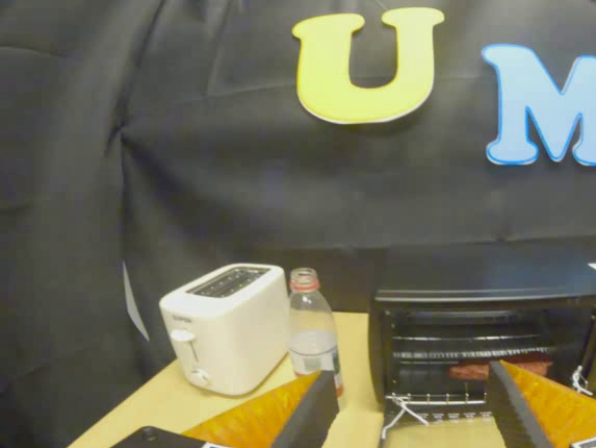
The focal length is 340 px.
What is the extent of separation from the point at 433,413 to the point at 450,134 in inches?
23.69

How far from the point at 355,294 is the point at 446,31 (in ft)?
2.453

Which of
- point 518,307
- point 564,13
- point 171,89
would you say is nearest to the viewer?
point 518,307

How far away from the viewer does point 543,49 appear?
528 mm

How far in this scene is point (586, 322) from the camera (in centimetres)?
28.3

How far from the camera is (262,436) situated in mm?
91

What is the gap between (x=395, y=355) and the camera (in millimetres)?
388

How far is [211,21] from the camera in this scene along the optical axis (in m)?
0.806

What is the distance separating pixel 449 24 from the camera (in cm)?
59.8

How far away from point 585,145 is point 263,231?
2.609 ft

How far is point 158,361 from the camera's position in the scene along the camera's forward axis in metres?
0.934

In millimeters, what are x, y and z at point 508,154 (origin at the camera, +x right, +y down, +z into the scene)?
(437, -173, 590)

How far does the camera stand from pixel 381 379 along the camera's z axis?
38.5 cm

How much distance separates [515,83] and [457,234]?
419mm

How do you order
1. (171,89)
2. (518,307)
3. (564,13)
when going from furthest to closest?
(171,89) > (564,13) > (518,307)

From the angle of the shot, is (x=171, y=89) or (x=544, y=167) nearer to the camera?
(x=544, y=167)

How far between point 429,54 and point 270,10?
1.517ft

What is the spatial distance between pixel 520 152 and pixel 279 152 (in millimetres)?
544

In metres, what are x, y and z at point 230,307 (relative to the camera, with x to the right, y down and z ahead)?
(-0.104, 0.135, 0.468)

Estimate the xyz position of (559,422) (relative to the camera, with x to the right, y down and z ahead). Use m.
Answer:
(0.076, 0.075, 0.064)

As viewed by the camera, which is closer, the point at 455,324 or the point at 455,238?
the point at 455,324

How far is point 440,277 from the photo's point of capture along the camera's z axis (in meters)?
0.388

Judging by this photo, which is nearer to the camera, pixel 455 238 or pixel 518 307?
pixel 518 307
